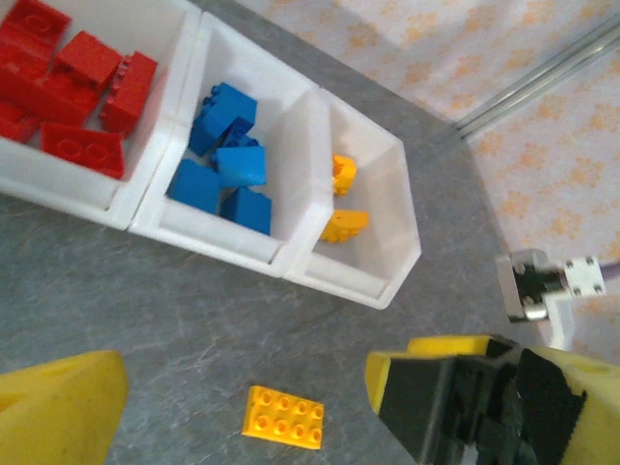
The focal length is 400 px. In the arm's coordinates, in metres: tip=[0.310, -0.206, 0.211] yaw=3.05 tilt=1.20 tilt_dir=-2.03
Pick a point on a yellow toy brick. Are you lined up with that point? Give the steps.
Yellow toy brick: at (285, 417)
Going straight down, the gripper lands at: (83, 441)
Offset right in the image ≈ 0.126 m
Offset up in the image ≈ 0.023 m
Image right, in the arm's axes = (cos(yaw), sin(yaw)) = (cos(3.05), sin(3.05)) = (-0.996, 0.091)
Image up, in the arm's axes = (-sin(yaw), cos(yaw)) = (-0.091, -0.996)
Move = offset right × image right + offset up × image up = 0.126 × (-0.996, 0.091) + 0.023 × (-0.091, -0.996) = (-0.128, -0.011) m
Target = tip + move = (0.310, -0.206) + (-0.128, -0.011) = (0.182, -0.217) m
Distance to move = √((-0.128)² + (-0.011)²) = 0.128 m
Lined up (within 0.02 m)? 0.128 ≥ 0.02, so no
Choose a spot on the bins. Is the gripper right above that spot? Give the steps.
Bins: at (298, 160)
Going straight down, the gripper lands at: (83, 441)
Offset right in the image ≈ 0.089 m
Offset up in the image ≈ 0.213 m
Image right, in the arm's axes = (cos(yaw), sin(yaw)) = (cos(3.05), sin(3.05)) = (-0.996, 0.091)
Image up, in the arm's axes = (-sin(yaw), cos(yaw)) = (-0.091, -0.996)
Move = offset right × image right + offset up × image up = 0.089 × (-0.996, 0.091) + 0.213 × (-0.091, -0.996) = (-0.108, -0.204) m
Target = tip + move = (0.310, -0.206) + (-0.108, -0.204) = (0.202, -0.410) m
Distance to move = √((-0.108)² + (-0.204)²) = 0.231 m
Lined up (within 0.02 m)? 0.231 ≥ 0.02, so no
